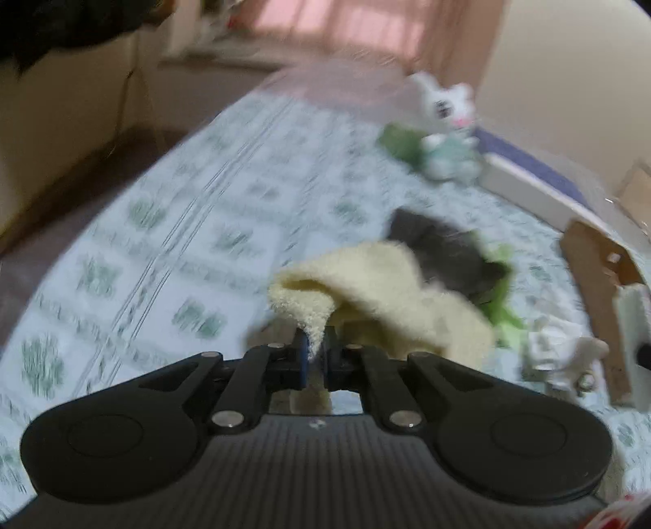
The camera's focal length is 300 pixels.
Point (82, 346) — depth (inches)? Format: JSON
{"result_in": 6.4}
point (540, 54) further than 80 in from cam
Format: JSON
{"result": false}
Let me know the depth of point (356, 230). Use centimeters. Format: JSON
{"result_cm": 32.1}
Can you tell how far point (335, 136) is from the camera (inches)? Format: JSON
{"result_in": 19.6}
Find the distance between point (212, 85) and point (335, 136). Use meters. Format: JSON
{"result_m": 1.052}
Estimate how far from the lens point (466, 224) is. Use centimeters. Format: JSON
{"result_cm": 39.4}
